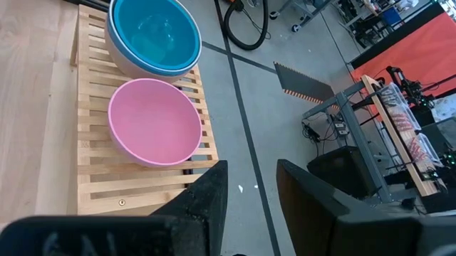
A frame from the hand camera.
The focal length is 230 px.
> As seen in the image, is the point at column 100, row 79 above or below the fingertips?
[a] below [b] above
b
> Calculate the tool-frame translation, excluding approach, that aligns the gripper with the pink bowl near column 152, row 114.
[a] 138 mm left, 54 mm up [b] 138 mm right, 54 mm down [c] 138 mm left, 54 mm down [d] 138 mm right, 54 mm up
c
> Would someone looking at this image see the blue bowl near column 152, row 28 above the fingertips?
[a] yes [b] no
a
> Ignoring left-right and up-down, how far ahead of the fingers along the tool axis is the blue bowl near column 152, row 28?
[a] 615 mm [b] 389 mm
b
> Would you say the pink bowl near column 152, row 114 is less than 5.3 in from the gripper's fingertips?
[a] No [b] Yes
a
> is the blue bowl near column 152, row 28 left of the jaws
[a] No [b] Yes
b
